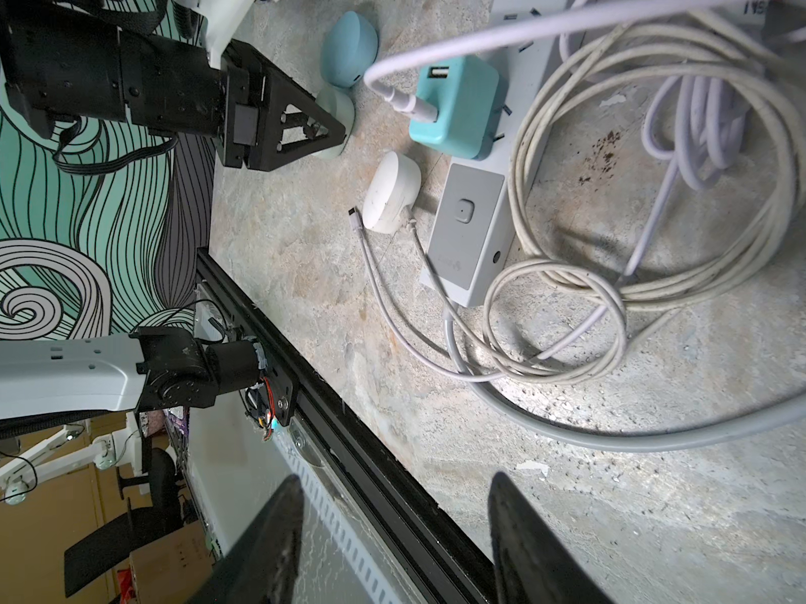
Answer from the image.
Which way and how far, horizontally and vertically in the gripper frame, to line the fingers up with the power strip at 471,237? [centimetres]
4.9 cm to the right, 2.7 cm up
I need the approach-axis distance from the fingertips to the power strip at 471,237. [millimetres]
138 mm
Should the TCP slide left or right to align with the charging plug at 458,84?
right
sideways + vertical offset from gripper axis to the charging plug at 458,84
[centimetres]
3.1 cm to the right, 10.1 cm up
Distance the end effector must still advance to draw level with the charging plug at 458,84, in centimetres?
12.2 cm
